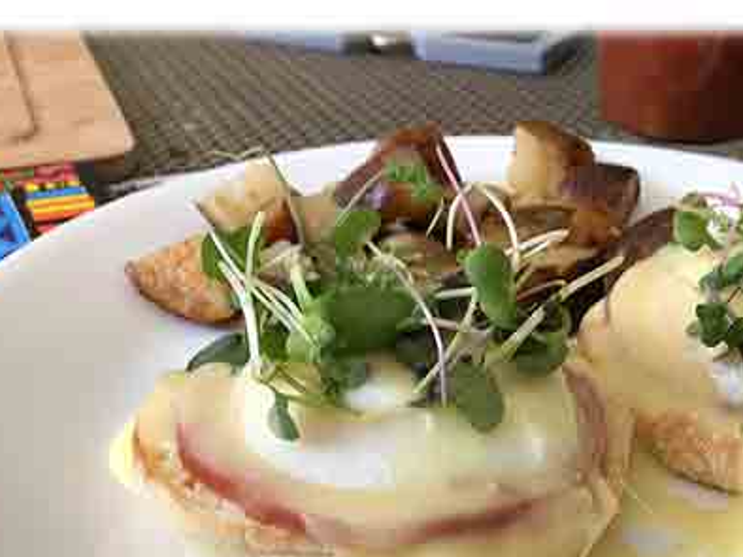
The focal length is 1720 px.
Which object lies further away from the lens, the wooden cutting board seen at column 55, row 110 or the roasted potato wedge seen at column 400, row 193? The wooden cutting board, it's more distant.
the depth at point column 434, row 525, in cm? Around 39.0 cm.
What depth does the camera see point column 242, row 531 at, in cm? Point column 242, row 531 sits about 39.6 cm away.
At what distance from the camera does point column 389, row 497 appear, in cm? Maybe 39.3 cm.
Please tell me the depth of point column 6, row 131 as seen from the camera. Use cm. Point column 6, row 131 sits about 59.7 cm away.
